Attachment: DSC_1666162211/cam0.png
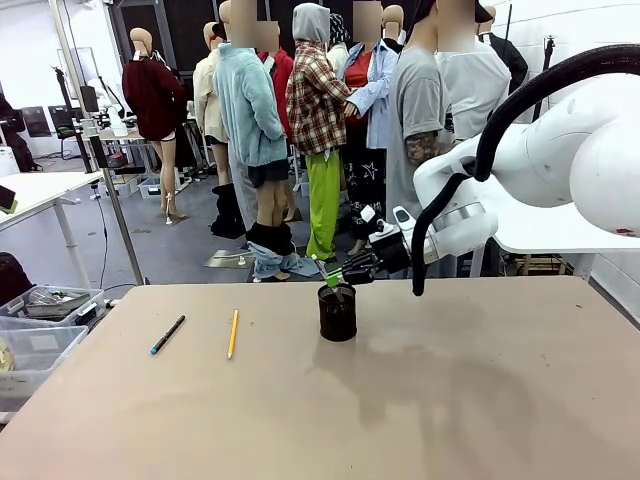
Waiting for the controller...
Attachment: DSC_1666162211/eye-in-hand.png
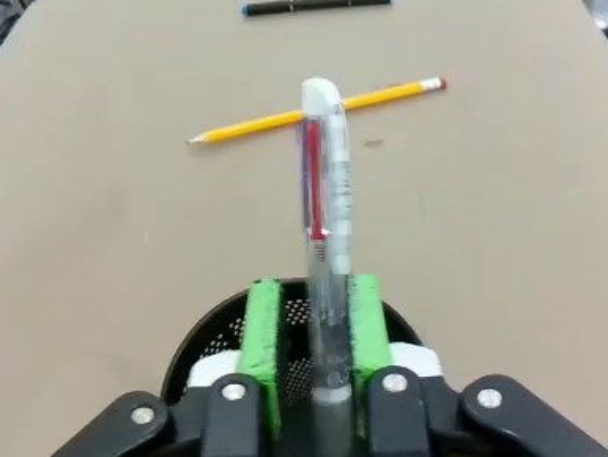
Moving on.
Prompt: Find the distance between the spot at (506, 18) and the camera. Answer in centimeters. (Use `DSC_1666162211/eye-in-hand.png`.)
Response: 41.6 centimetres

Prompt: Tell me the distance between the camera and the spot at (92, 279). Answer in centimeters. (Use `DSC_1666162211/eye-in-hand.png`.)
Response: 33.3 centimetres

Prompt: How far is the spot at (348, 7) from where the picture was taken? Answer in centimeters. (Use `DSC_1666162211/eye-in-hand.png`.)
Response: 46.6 centimetres

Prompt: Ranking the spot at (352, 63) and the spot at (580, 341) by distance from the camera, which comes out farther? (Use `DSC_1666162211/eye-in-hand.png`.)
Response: the spot at (352, 63)

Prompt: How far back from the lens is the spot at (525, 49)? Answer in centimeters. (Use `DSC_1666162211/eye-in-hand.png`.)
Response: 38.7 centimetres

